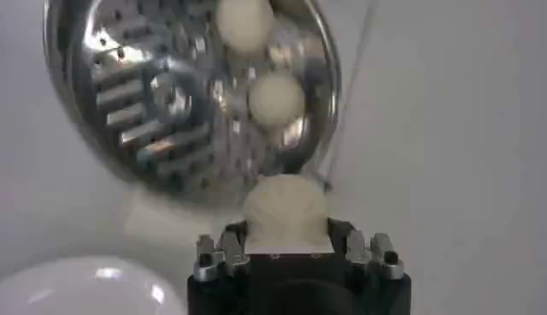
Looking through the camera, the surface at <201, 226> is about 10.7 inches away.
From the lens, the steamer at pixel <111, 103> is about 11.4 inches away.
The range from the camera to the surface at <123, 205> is 16.2 inches.
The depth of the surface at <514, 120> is 33.0 inches.
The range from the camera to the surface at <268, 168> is 14.5 inches.
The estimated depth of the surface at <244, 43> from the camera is 13.3 inches.
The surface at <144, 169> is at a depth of 11.8 inches.
